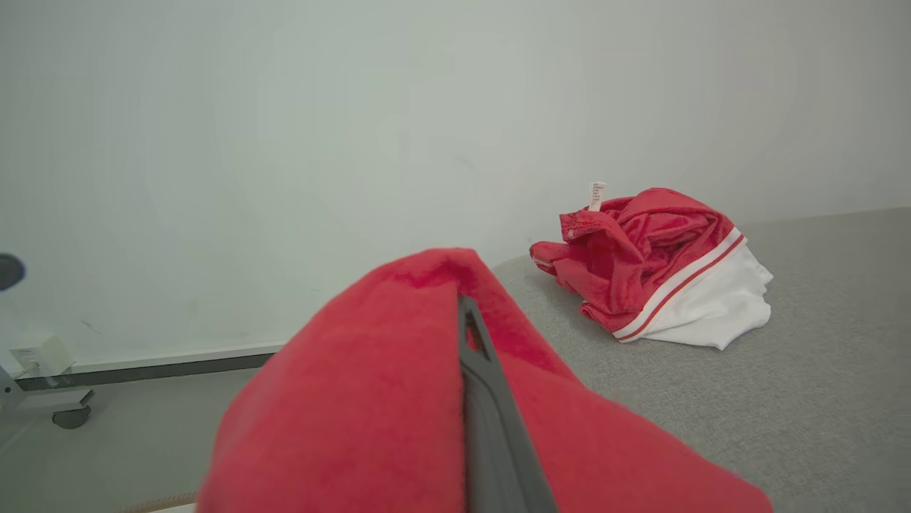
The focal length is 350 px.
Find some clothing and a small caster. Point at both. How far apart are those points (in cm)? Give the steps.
Clothing: pixel (662, 269), depth ~ 29.7 cm
Small caster: pixel (71, 419), depth ~ 71.3 cm
Offset across the image ~ 105.8 cm
Depth offset = 71.3 - 29.7 = 41.6 cm
Straight-line distance = sqrt(offset across the image**2 + depth offset**2) = sqrt(105.8**2 + 41.6**2) = 113.7 cm
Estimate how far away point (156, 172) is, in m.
0.62
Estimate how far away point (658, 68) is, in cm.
57.5
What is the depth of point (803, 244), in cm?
37.3
